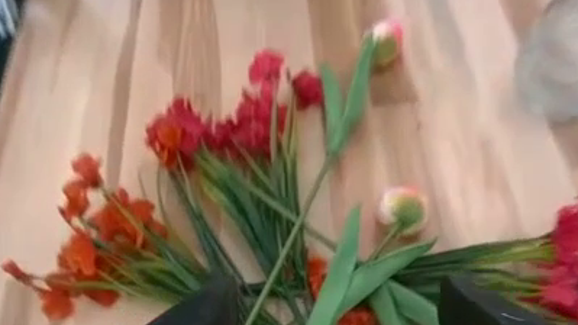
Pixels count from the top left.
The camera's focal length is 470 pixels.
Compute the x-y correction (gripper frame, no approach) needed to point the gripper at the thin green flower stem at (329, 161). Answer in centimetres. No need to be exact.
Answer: 1 to the right / 3 down
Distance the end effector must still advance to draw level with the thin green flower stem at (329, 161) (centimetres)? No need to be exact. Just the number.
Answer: 28
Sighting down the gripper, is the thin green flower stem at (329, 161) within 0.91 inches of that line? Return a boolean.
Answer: false
